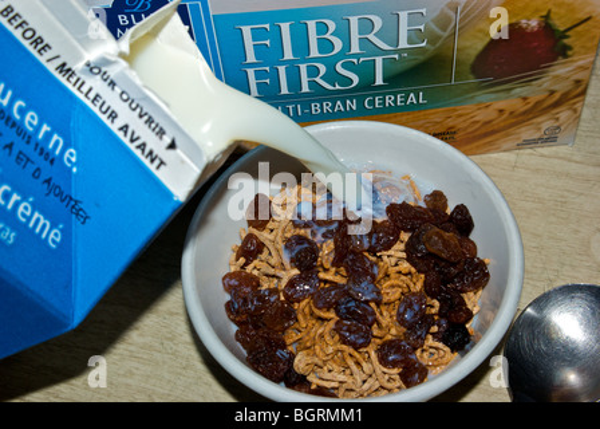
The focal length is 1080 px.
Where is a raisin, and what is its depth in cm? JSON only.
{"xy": [259, 338], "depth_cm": 46.4}
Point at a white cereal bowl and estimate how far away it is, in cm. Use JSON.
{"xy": [378, 156], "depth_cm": 51.0}
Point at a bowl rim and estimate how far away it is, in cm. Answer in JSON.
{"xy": [393, 397], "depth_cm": 42.0}
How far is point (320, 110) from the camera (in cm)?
52.1
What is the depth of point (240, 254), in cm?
49.1
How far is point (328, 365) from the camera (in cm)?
46.0
